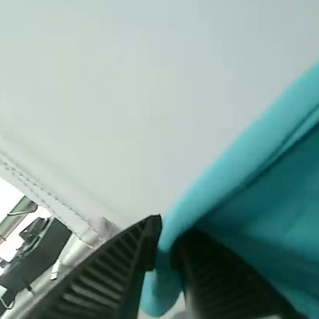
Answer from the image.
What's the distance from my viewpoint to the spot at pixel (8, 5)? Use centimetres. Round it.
I'd estimate 52 cm.
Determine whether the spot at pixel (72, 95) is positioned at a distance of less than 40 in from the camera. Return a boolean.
true
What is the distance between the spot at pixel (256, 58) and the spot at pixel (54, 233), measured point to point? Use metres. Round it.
Close to 0.56 m.
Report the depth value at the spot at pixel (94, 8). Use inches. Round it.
20 in.
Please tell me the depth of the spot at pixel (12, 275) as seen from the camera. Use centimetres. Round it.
Roughly 76 cm.
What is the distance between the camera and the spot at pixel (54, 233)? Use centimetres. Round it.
Close to 77 cm.
